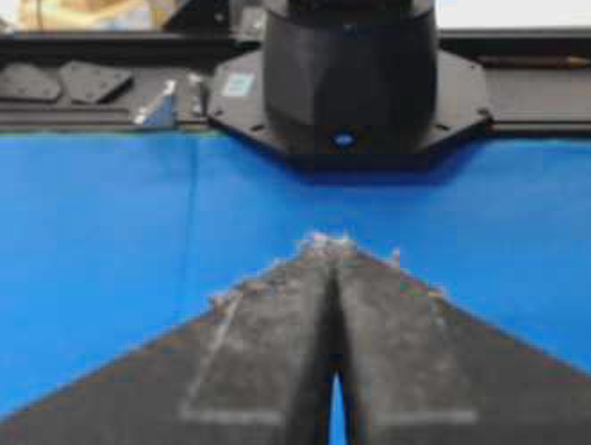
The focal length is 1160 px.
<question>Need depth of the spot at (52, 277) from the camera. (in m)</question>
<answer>0.657 m.</answer>
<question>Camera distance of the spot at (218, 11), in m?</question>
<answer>0.945 m.</answer>
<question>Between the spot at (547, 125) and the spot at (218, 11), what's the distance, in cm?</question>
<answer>29.5 cm.</answer>
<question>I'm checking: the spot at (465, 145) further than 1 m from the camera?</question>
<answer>No.</answer>
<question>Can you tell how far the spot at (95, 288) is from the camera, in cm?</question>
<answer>64.7 cm.</answer>
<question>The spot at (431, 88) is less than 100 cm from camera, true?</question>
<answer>Yes.</answer>
